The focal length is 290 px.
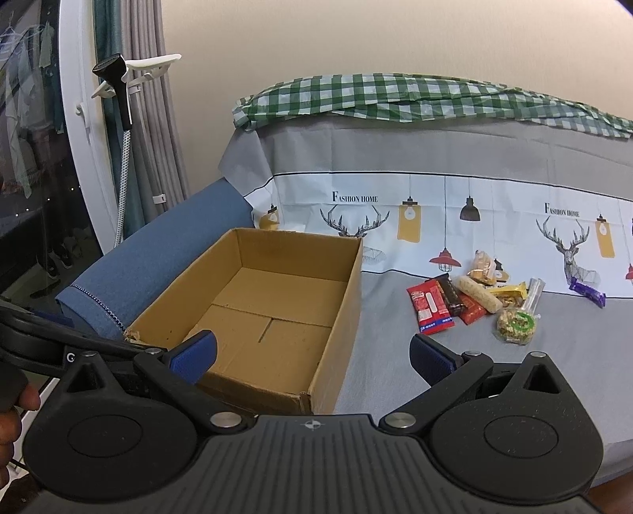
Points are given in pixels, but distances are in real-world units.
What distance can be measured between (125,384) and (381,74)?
935mm

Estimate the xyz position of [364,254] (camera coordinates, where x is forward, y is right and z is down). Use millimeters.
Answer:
(723, 124, -26)

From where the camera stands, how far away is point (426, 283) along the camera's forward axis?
599 mm

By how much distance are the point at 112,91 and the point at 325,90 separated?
702 mm

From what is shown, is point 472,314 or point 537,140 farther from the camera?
point 537,140

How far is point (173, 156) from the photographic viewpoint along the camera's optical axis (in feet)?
3.54

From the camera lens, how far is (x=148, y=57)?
0.80 metres

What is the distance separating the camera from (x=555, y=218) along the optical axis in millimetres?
602

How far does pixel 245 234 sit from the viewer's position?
625 mm

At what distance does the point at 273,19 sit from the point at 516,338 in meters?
1.15

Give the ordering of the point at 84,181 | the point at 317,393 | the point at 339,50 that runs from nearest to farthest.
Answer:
the point at 317,393
the point at 339,50
the point at 84,181

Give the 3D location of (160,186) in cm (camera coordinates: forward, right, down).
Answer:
(94.1, -55.7, -28.5)

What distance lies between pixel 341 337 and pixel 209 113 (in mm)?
1016

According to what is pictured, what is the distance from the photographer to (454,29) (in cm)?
62.2

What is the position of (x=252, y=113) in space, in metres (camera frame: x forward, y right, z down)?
(0.754, -0.176, -0.431)

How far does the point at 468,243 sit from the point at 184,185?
43.89 inches

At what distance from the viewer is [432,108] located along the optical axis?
2.205 ft

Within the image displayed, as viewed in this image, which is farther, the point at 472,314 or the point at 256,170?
the point at 256,170

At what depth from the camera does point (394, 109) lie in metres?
0.69

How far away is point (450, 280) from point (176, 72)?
4.057 feet

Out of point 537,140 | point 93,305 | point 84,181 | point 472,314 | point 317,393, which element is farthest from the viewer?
point 84,181

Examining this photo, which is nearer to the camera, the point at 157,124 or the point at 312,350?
the point at 312,350

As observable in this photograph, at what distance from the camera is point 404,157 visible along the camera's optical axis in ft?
2.44
